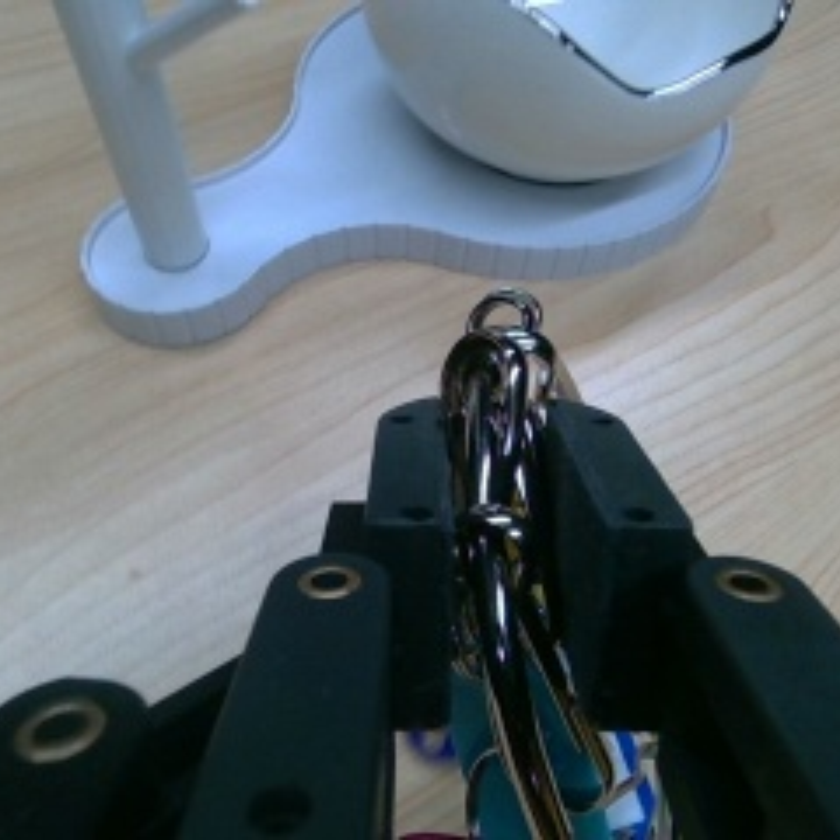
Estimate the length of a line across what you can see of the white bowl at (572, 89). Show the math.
Actual span ≈ 10.4 cm
Edges: (400, 91), (747, 91)
Apparent span = 747 - 400 = 347 px
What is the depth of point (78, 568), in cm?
20.0
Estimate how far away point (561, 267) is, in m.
0.259
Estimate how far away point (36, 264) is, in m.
0.253
